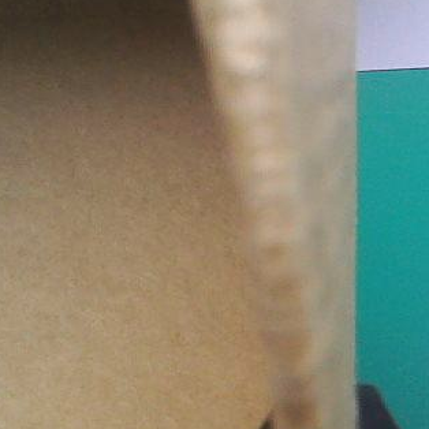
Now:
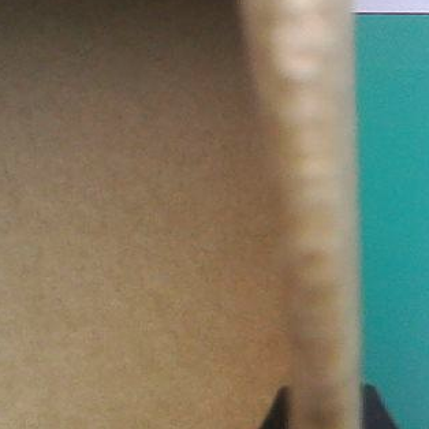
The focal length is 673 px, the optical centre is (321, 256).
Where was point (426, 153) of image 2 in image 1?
out of view
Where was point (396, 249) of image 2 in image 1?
out of view
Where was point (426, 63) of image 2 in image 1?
out of view
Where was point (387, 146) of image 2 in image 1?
out of view
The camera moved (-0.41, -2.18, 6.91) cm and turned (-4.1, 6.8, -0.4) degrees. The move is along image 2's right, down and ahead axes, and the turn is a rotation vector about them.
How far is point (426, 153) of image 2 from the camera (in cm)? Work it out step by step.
Match in image 1: out of view, so can't triangulate
Depth ≈ 47.9 cm
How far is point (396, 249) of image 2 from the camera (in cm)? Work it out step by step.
Match in image 1: out of view, so can't triangulate
Depth ≈ 45.3 cm
